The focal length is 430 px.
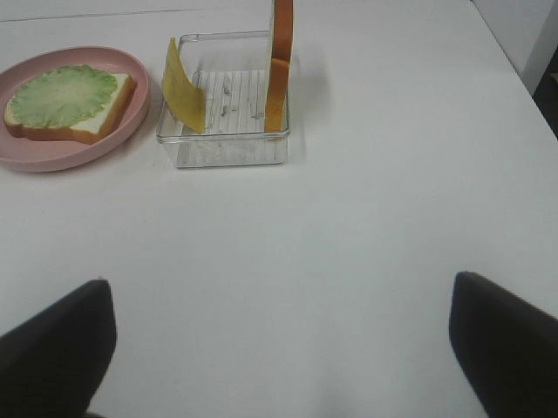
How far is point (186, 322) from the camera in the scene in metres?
0.354

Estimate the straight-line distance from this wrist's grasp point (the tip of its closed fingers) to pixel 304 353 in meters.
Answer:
0.230

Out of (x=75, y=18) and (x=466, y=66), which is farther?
(x=75, y=18)

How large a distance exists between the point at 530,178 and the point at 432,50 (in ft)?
0.747

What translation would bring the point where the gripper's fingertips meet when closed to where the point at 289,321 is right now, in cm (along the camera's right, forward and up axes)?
(0.8, 22.8, -7.1)

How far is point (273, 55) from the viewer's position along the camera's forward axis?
0.404 meters

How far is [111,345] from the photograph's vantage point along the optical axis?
0.117m

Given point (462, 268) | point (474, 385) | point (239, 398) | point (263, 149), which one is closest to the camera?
point (474, 385)

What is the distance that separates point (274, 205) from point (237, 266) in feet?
0.244

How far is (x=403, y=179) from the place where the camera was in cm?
43.6

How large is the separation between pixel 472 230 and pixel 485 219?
1.8cm

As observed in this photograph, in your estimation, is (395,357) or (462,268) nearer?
(395,357)

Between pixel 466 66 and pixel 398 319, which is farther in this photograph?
pixel 466 66

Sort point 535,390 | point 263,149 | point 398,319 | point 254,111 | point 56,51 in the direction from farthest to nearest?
point 56,51 → point 254,111 → point 263,149 → point 398,319 → point 535,390

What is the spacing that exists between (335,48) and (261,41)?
0.105 m

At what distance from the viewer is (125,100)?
1.724ft

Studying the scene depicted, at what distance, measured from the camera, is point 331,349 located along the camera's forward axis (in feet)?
1.091

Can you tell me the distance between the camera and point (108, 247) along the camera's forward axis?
0.406m

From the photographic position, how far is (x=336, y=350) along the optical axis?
1.088 ft

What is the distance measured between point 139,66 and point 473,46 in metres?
0.425

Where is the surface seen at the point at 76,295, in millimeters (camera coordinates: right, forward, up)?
(-48, 104, -24)

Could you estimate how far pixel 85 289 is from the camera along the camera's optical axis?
0.352ft

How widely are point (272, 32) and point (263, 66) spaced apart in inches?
6.90

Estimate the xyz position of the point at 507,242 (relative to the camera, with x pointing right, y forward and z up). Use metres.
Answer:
(0.199, 0.383, -0.042)

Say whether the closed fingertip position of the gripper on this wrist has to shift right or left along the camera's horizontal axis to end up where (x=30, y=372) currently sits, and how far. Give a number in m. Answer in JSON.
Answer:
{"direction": "left", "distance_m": 0.046}

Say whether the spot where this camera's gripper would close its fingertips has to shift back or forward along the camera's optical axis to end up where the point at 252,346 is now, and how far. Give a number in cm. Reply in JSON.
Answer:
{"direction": "forward", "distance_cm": 21.8}

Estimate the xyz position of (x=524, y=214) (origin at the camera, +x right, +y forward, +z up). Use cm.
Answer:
(22.3, 40.1, -1.9)
